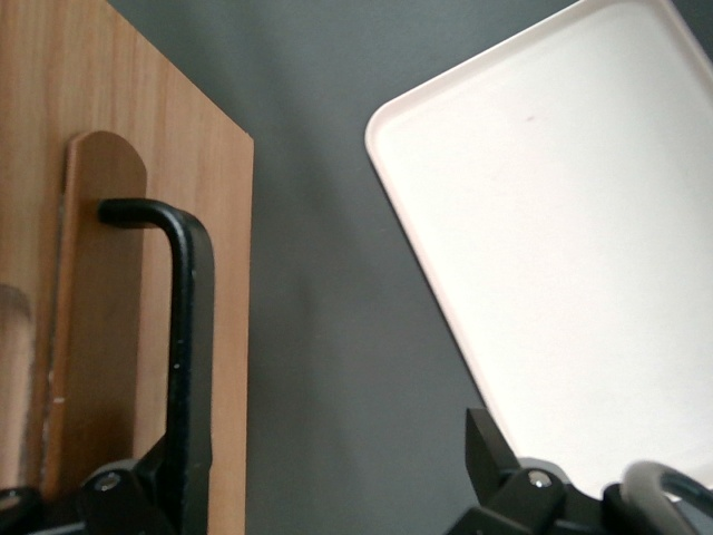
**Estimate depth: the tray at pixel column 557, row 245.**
about 34.5 cm

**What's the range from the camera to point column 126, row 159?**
about 15.3 cm

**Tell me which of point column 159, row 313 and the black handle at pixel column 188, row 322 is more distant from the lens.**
point column 159, row 313

